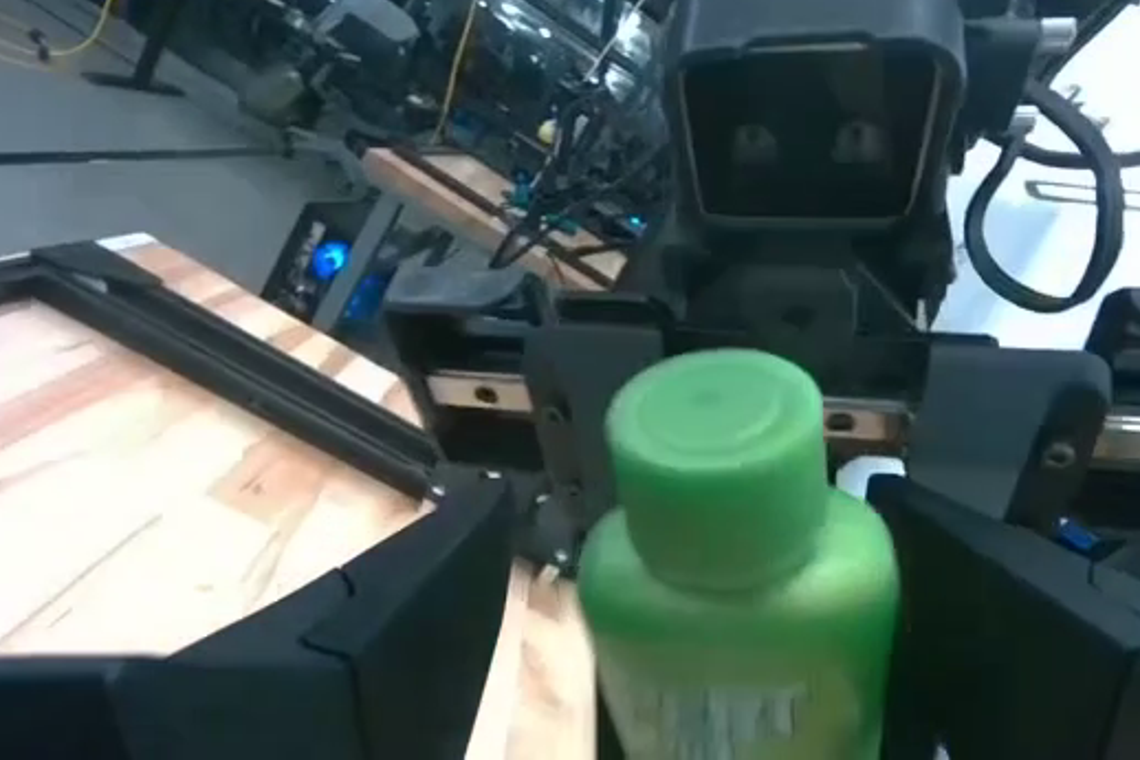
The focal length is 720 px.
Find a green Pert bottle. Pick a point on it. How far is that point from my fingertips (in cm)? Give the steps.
Where the fingertips would meet: at (700, 495), depth ≈ 11.0 cm
Green Pert bottle: at (740, 571), depth ≈ 7.7 cm
Forward = object depth - fingertip depth = 7.7 - 11.0 = -3.3 cm
Right of the fingertips ≈ 0.1 cm
Down from the fingertips ≈ 0.3 cm
Straight-line distance = √(forward² + right² + down²) = √((-3.3)² + 0.1² + 0.3²) = 3.3 cm
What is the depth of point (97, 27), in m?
3.86
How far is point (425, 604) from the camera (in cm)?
7.1
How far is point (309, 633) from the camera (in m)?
0.06
